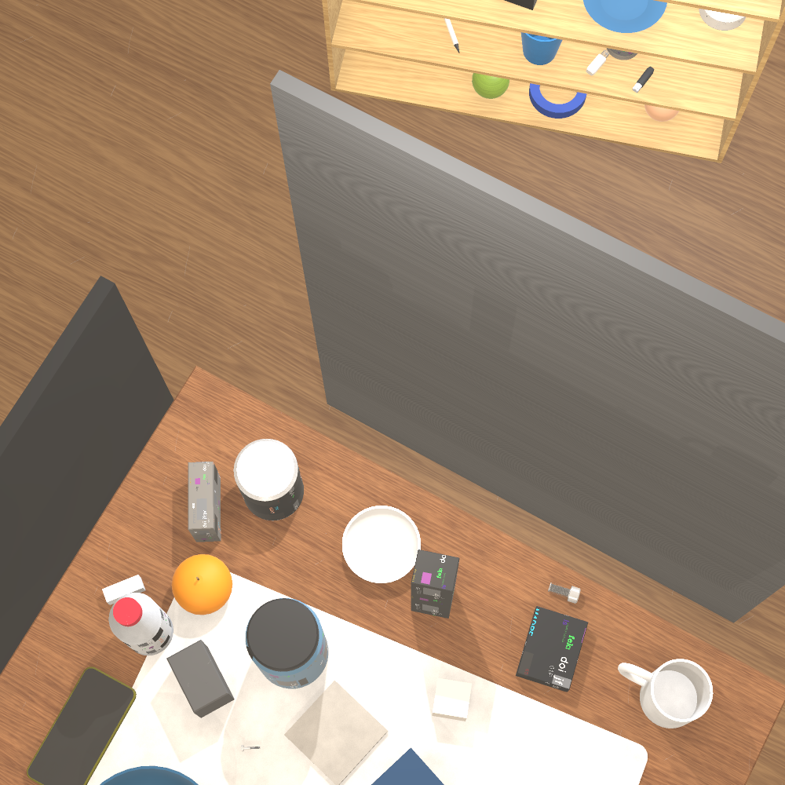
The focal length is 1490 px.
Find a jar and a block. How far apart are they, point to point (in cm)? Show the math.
Jar: at (287, 643), depth ≈ 160.6 cm
Block: at (200, 679), depth ≈ 168.3 cm
Difference in the image plane ≈ 11.7 cm
Depth difference = 168.3 − 160.6 = 7.7 cm
Straight-line distance = √(difference in the image plane² + depth difference²) = √(11.7² + 7.7²) = 14.0 cm
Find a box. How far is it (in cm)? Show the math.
Location: (433, 583)
Opposite edges: (411, 579), (454, 588)
Apparent size = √((454 − 411)² + (588 − 579)²) = 44 px
True size ≈ 4.6 cm
Distance from the camera = focal length × true size / apparent size = 1490 × 4.6 / 44 = 155.8 cm
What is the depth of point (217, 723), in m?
1.73
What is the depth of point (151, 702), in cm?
173.9
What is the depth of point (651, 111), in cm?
290.1
